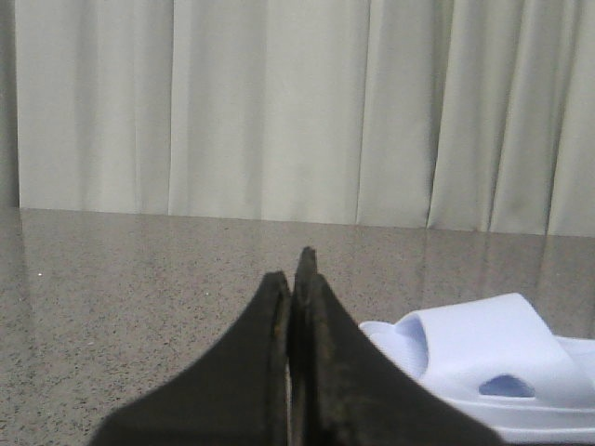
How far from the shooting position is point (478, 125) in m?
0.718

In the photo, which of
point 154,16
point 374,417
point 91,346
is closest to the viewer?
point 374,417

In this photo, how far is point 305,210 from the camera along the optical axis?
0.764 metres

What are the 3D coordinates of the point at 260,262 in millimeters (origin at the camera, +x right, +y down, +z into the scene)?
(-46, 74, 562)

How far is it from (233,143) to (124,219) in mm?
215

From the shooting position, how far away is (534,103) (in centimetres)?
71.7

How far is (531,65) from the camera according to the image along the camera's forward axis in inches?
27.50

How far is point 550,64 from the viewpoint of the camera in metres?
0.707

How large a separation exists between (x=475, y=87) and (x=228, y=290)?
493mm

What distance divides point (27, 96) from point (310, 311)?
0.799m

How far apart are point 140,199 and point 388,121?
429 mm

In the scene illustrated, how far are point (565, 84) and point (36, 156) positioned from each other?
0.860 m

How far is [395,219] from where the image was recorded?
0.758 metres

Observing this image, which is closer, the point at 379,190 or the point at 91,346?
the point at 91,346

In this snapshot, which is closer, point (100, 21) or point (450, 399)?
point (450, 399)

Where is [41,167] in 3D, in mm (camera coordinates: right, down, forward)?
(-428, -58, 767)

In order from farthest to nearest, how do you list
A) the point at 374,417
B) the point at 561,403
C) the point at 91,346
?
the point at 91,346, the point at 561,403, the point at 374,417

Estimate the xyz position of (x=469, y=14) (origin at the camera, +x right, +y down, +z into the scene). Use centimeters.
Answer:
(25.1, -27.7, 67.7)

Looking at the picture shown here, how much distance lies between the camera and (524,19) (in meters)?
0.685

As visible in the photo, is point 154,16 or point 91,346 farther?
point 154,16

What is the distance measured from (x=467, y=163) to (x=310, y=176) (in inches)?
9.89

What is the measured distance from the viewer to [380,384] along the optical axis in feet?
0.235

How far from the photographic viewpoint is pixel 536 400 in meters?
0.269
